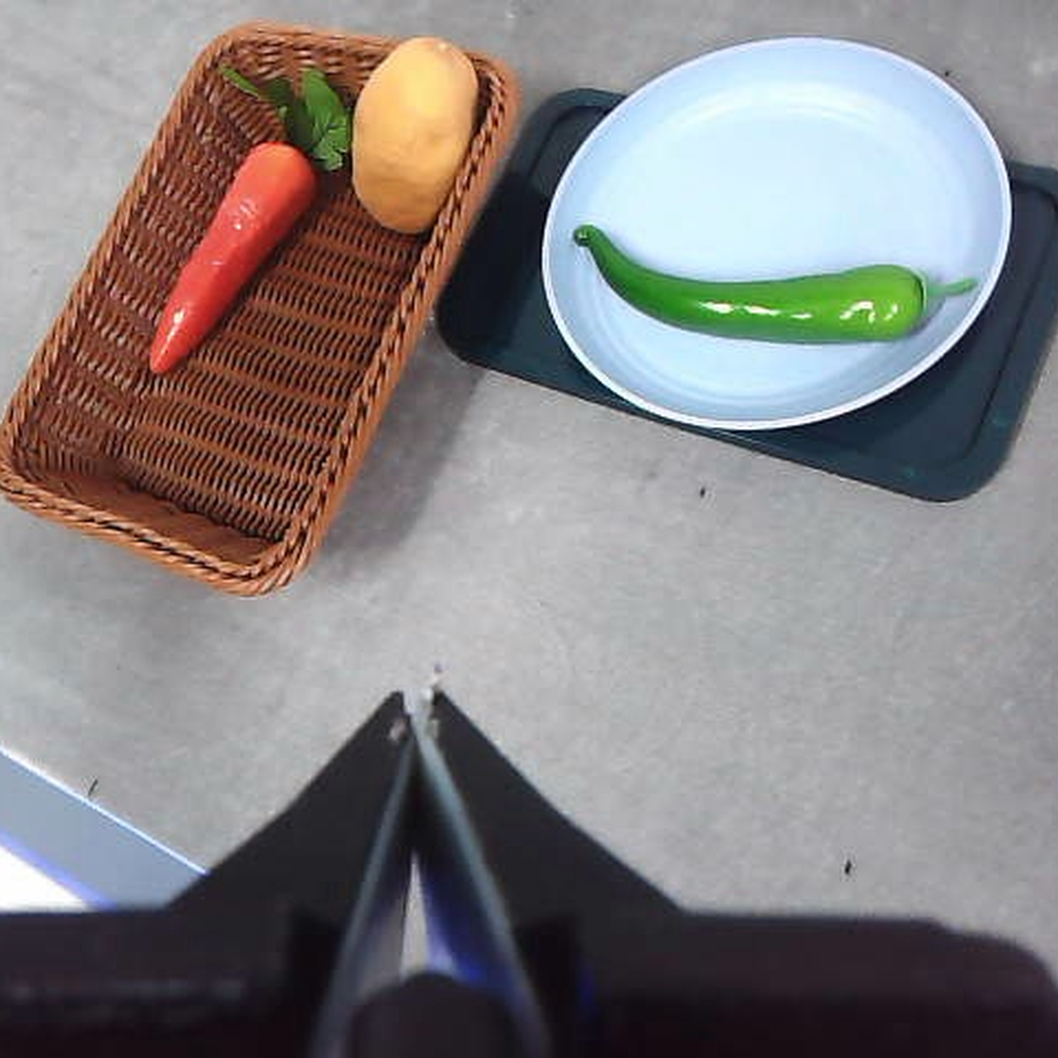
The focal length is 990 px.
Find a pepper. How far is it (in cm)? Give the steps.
Pixel: (757, 300)
Opposite edges: (602, 274), (925, 316)
Span in pixels = √((925 - 602)² + (316 - 274)²) = 326 px
Real span ≈ 14.0 cm
Distance from the camera = focal length × real span / span in pixels = 990 × 14.0 / 326 = 42.5 cm
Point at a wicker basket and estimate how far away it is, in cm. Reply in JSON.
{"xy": [93, 472], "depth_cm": 52.1}
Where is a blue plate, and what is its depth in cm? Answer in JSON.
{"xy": [929, 133], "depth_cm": 44.3}
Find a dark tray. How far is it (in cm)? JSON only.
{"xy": [995, 433], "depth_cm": 41.4}
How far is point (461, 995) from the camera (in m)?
0.070
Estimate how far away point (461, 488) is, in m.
0.487
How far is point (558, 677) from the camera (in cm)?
44.4
